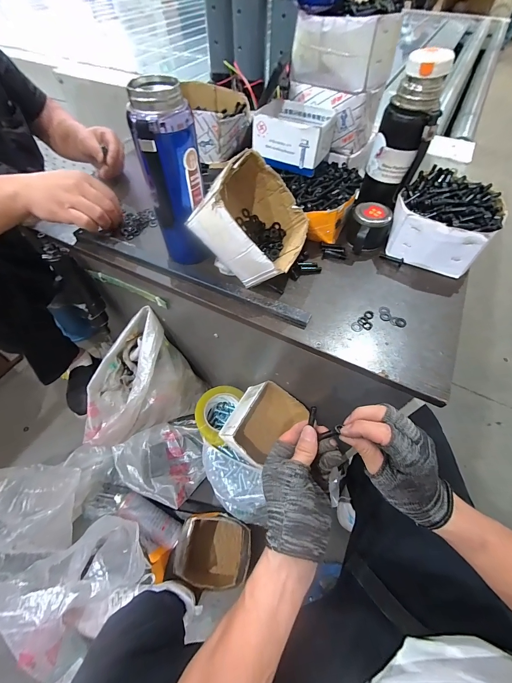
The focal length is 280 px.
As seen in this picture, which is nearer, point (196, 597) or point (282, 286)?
point (282, 286)

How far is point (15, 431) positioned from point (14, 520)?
0.358 metres

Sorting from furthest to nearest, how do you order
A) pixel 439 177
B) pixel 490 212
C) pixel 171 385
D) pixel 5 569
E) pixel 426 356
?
pixel 5 569, pixel 171 385, pixel 439 177, pixel 490 212, pixel 426 356

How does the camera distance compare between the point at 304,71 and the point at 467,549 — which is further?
the point at 304,71

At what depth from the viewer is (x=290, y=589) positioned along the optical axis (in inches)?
10.86

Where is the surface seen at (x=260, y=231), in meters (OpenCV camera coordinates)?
(0.007, -0.185, 0.471)

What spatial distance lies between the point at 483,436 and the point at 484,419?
66 mm

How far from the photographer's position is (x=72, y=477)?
785 mm

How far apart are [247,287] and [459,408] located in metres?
0.992

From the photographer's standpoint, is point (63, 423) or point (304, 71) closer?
point (304, 71)

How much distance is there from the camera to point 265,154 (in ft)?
1.548

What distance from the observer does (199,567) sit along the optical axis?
0.736m

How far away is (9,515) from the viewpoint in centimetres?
69.9

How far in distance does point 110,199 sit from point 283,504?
21.40 inches

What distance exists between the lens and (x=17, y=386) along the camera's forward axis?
3.197 ft

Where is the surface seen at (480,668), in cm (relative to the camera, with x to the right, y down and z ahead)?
(25.6, 37.3, 32.0)

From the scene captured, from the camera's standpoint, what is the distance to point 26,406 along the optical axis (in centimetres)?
98.1

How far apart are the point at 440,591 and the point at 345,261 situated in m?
0.507

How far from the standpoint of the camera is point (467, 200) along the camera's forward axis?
1.416 feet

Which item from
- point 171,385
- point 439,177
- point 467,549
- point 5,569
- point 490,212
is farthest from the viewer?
point 5,569

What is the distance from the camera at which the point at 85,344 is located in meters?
1.170

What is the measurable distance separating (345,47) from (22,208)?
551 mm

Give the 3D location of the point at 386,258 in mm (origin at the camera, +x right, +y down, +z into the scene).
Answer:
(224, -142, 481)
